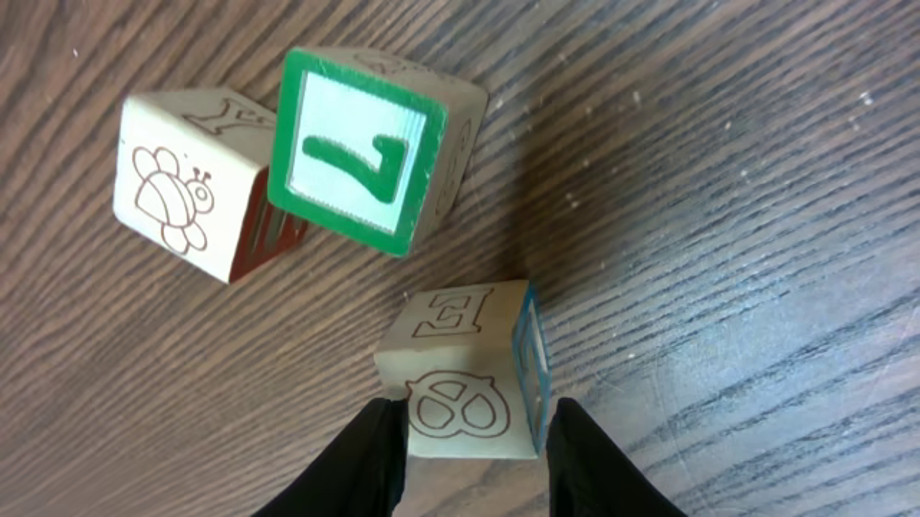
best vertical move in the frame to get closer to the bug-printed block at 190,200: up
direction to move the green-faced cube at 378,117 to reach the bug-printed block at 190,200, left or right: left
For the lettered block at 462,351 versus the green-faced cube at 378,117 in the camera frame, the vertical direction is down.
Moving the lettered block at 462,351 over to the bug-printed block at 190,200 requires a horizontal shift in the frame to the left.
